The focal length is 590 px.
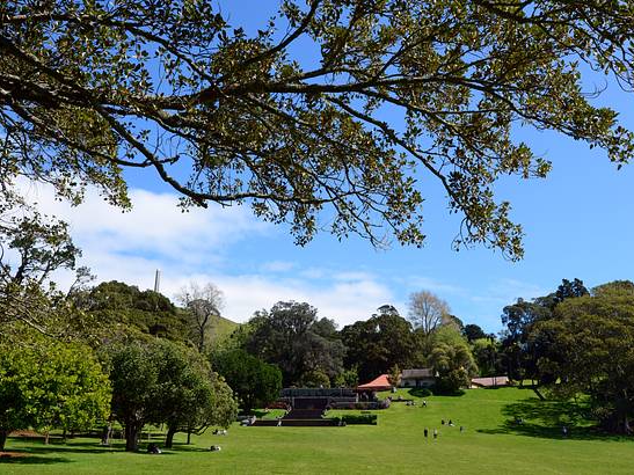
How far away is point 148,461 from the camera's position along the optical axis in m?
20.0

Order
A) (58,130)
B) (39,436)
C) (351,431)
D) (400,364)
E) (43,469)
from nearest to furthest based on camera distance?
(58,130)
(43,469)
(39,436)
(351,431)
(400,364)

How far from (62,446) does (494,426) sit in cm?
3263

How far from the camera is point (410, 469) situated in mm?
20554

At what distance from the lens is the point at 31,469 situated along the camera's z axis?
15.5m

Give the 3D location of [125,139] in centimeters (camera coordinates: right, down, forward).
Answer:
(-181, -93, 574)

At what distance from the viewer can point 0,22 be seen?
4552 millimetres

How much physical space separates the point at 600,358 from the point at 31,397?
38.5 meters

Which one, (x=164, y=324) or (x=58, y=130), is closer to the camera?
(x=58, y=130)

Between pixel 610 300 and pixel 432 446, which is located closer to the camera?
pixel 432 446

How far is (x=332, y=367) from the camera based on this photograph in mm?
70432

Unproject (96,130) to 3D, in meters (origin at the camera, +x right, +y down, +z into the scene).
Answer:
(-2.14, -1.04, 5.89)

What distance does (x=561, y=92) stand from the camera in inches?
217

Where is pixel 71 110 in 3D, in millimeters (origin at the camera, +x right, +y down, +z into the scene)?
(-2525, -1308, 6250)

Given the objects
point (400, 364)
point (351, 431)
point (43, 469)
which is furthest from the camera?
point (400, 364)

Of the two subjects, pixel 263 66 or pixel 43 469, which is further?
pixel 43 469

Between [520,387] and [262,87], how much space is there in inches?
2779

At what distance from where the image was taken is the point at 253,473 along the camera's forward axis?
18.3 meters

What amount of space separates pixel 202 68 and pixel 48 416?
1525 centimetres

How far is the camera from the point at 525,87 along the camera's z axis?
552cm

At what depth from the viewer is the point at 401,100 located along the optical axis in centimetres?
582

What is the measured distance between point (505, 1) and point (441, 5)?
1.98 ft

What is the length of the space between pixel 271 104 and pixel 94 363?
1672 cm
